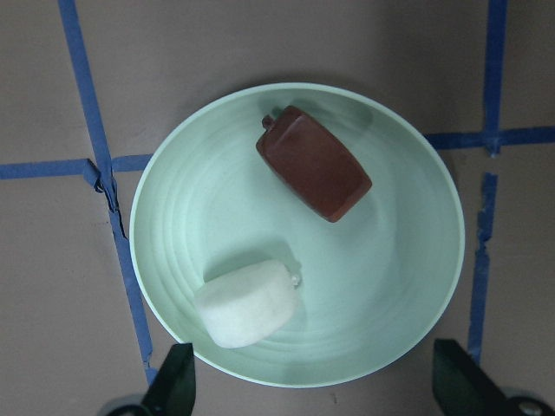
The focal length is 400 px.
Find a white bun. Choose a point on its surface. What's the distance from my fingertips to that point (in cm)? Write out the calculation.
Where the fingertips would meet: at (311, 353), depth ≈ 16.0 cm
White bun: at (248, 303), depth ≈ 23.1 cm
Forward = object depth − fingertip depth = 23.1 − 16.0 = 7.1 cm
Right of the fingertips ≈ -3.0 cm
Down from the fingertips ≈ -0.3 cm
Distance = √(forward² + right² + down²) = √(7.1² + (-3.0)² + (-0.3)²) = 7.7 cm
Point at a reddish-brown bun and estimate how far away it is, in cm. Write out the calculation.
Pixel: (314, 174)
Edges: (266, 116), (354, 204)
Apparent size = √((354 − 266)² + (204 − 116)²) = 124 px
True size ≈ 6.5 cm
Depth = focal length × true size ÷ apparent size = 400 × 6.5 ÷ 124 = 21.0 cm
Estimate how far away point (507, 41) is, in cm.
22.2
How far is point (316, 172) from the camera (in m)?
0.207
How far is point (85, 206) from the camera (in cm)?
26.4
